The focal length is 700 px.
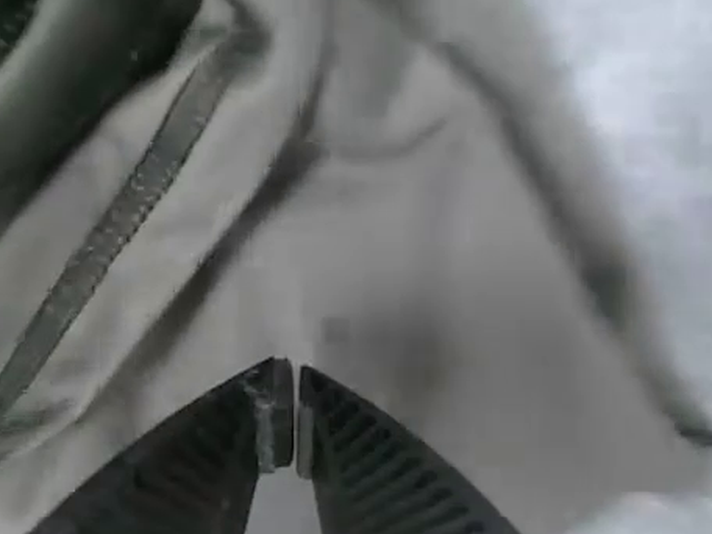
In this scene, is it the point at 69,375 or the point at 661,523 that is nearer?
the point at 69,375

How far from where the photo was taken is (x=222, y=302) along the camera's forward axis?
0.154m

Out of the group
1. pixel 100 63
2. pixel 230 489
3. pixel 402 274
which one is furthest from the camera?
pixel 402 274

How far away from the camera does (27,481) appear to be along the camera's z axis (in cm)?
16.7

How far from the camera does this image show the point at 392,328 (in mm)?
158

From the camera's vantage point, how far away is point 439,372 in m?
0.161

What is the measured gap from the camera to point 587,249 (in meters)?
0.155

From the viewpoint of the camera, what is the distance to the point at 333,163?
14.6 centimetres

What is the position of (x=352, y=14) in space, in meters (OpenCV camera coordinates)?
(-0.001, -0.049, 0.137)

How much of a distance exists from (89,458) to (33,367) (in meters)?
0.027

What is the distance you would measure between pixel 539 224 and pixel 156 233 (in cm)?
8.1

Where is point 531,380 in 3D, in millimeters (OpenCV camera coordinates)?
(41, 26, 165)

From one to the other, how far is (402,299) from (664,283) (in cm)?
5.8

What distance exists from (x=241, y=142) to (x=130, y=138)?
0.89 inches

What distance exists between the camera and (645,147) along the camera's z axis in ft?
0.484

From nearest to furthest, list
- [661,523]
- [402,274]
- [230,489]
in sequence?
1. [230,489]
2. [402,274]
3. [661,523]

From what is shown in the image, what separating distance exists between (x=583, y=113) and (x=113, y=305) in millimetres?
106

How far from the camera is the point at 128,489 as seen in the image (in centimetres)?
9.3

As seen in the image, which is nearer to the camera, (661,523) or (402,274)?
(402,274)

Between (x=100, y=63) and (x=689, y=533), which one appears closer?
(x=100, y=63)

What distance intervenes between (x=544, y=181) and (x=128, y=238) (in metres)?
0.088

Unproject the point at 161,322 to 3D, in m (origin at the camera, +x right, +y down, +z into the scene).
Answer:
(-0.043, 0.012, 0.155)

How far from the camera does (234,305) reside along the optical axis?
0.154 metres
